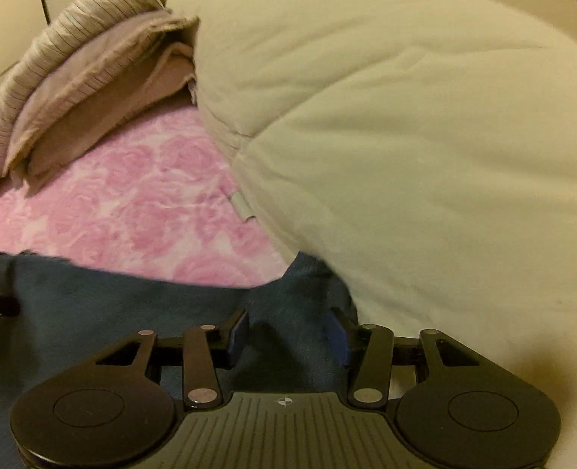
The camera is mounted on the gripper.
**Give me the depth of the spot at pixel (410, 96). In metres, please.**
around 0.120 m

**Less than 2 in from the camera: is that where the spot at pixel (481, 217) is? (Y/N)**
N

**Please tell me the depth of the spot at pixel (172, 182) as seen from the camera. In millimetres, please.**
around 379 mm

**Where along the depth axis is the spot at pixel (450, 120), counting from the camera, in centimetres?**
around 10.5 cm

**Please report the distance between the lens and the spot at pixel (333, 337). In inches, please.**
around 4.3 in

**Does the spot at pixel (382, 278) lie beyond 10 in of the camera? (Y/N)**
N

